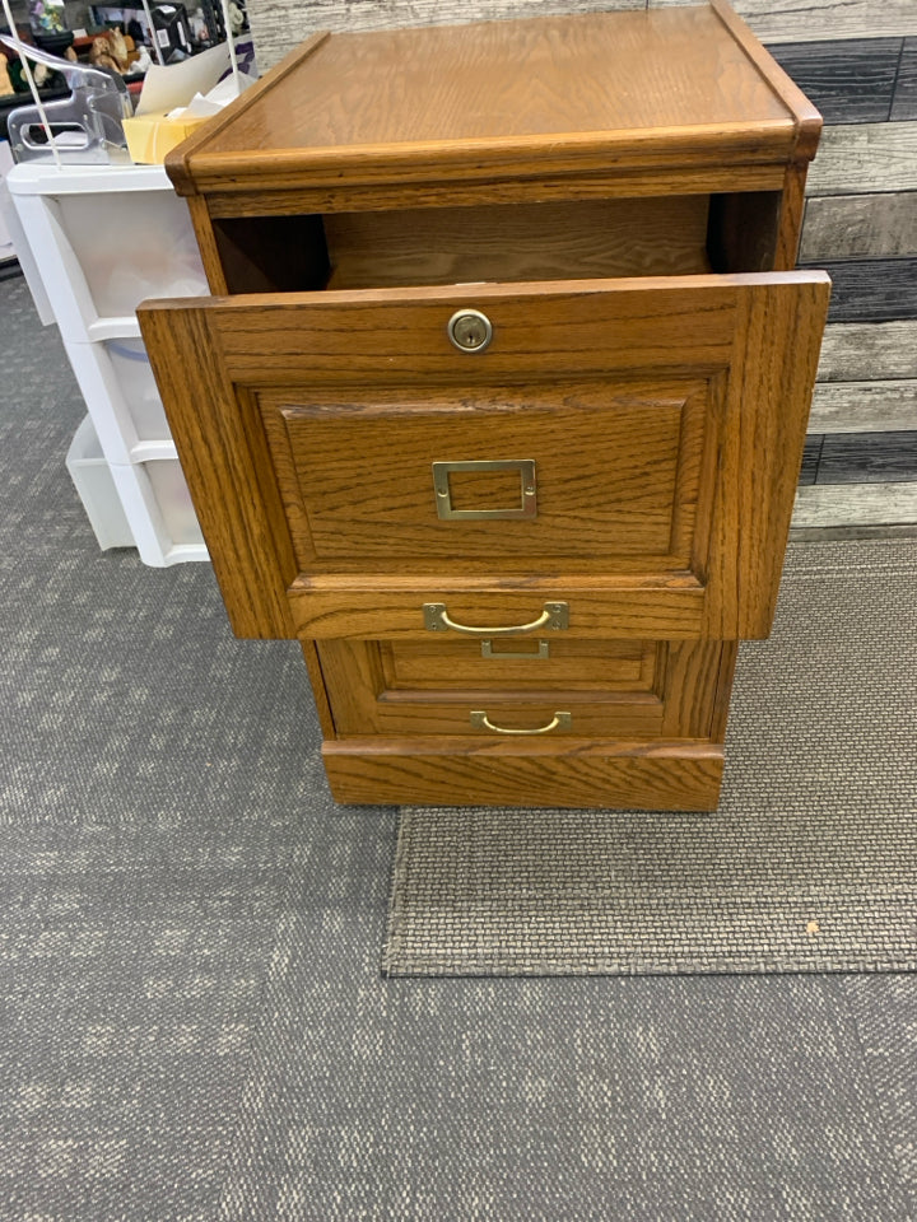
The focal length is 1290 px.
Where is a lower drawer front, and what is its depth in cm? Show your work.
Pixel: (527, 689)
Opposite edges: (325, 685), (726, 693)
Size in the image = √((726 − 325)² + (693 − 685)²) = 401 px
Physical size ≈ 40.6 cm
Distance = focal length × physical size ÷ size in the image = 1290 × 40.6 ÷ 401 = 130.6 cm
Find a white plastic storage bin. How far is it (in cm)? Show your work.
Pixel: (103, 343)
Opposite edges: (88, 167), (153, 564)
Size in the image = √((153 − 88)² + (564 − 167)²) = 402 px
Physical size ≈ 49.8 cm
Distance = focal length × physical size ÷ size in the image = 1290 × 49.8 ÷ 402 = 159.8 cm
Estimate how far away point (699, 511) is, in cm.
110.4
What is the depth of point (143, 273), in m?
1.582
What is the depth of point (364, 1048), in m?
1.222
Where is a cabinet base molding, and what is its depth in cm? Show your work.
Pixel: (525, 773)
Opposite edges: (326, 769), (720, 777)
Size in the image = √((720 − 326)² + (777 − 769)²) = 394 px
Physical size ≈ 41.6 cm
Distance = focal length × physical size ÷ size in the image = 1290 × 41.6 ÷ 394 = 136.2 cm
